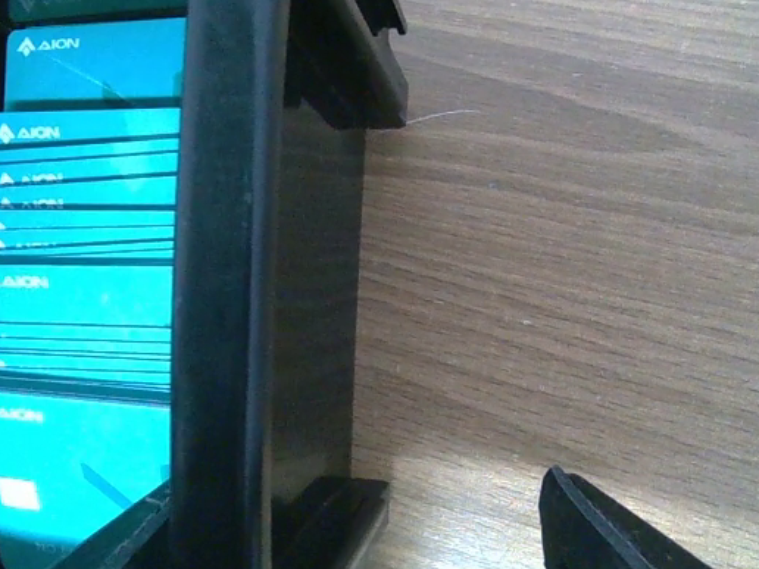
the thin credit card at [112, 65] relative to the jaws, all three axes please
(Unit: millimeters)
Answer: 62 mm to the left; 64 mm up; 76 mm forward
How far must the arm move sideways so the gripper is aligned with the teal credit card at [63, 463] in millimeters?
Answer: 71 mm to the left
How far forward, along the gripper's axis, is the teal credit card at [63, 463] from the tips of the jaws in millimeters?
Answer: 30 mm
